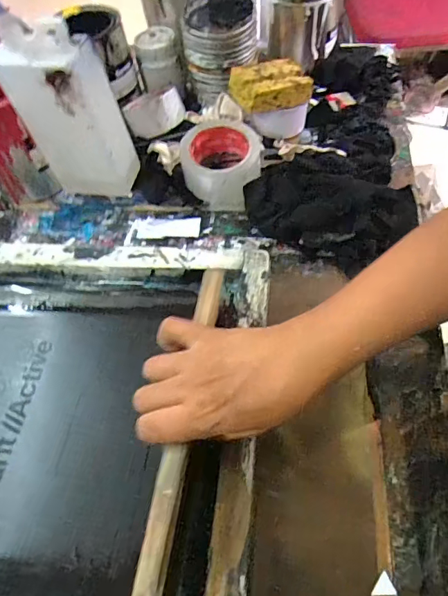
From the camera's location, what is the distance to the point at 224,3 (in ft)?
1.959

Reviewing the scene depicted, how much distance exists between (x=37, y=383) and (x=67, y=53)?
341 millimetres

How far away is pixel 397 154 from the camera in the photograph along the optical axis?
0.608 metres

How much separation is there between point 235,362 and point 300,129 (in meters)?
0.408

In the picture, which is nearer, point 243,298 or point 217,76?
point 243,298

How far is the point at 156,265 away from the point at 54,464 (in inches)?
8.60

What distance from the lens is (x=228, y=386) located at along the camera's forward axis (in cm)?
34.4

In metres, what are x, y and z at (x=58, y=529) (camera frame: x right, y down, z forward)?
(-0.141, 0.197, 0.425)

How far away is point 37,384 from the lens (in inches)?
19.35

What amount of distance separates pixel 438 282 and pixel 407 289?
0.082ft

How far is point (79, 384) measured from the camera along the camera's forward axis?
487 mm

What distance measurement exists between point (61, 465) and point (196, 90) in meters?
0.521

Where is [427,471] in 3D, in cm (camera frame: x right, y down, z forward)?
(17.9, 14.9, 40.7)

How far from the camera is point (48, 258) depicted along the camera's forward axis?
54.2 centimetres

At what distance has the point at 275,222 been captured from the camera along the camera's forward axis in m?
0.558

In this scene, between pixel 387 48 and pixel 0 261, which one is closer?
pixel 0 261

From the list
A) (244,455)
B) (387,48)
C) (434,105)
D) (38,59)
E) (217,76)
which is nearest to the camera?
(244,455)

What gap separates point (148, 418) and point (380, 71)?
0.625 m

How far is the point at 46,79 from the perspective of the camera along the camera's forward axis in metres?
0.459

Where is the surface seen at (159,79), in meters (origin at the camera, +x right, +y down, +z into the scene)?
(-0.097, -0.335, 0.662)

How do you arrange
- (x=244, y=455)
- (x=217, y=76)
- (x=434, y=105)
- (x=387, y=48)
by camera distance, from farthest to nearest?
(x=434, y=105) → (x=387, y=48) → (x=217, y=76) → (x=244, y=455)

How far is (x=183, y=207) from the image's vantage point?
591 millimetres

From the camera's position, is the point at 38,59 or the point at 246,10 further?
the point at 246,10
